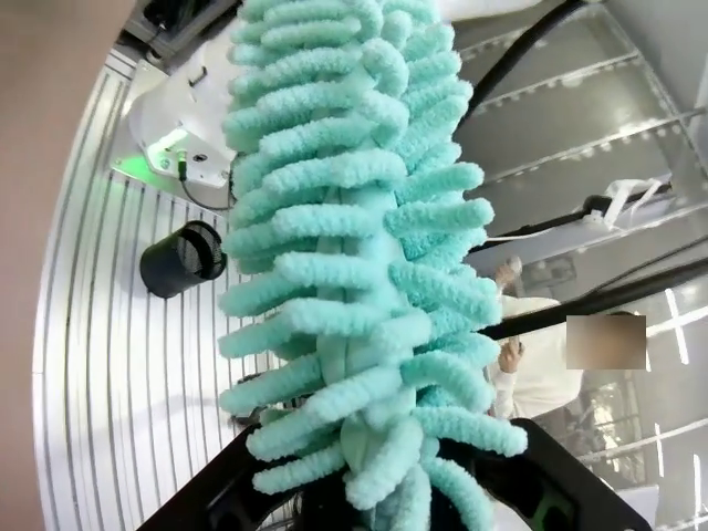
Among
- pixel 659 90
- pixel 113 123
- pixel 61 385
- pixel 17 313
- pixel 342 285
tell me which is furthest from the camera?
pixel 659 90

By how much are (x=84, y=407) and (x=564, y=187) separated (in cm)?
245.8

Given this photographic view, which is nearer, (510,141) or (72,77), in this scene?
(72,77)

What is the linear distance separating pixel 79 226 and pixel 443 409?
1.436 ft

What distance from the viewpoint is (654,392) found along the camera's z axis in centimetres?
177.1

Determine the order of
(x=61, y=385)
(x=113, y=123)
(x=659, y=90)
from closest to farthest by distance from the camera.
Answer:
(x=61, y=385), (x=113, y=123), (x=659, y=90)

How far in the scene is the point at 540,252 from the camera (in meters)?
2.14

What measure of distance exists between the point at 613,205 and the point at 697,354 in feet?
5.44

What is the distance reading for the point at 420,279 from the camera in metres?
0.09

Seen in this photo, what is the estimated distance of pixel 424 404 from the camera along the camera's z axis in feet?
0.29

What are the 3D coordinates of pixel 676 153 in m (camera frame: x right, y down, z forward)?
(1.930, -0.818, 1.815)

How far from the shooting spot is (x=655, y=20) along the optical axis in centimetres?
156.9

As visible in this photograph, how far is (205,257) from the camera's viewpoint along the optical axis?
42.3 centimetres

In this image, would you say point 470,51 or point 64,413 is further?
point 470,51

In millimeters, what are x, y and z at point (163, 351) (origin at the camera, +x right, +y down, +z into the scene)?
(-236, 77, 430)

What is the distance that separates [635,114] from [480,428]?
2774mm

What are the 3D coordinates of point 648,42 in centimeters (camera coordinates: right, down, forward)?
(190.0, -161.6, 178.7)

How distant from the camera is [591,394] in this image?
6.306ft

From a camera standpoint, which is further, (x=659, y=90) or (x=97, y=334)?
(x=659, y=90)

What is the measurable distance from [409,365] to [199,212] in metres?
0.52

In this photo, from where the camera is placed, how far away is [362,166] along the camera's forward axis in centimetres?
8.9

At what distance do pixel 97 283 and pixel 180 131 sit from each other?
0.20 metres

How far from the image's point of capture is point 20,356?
0.22m
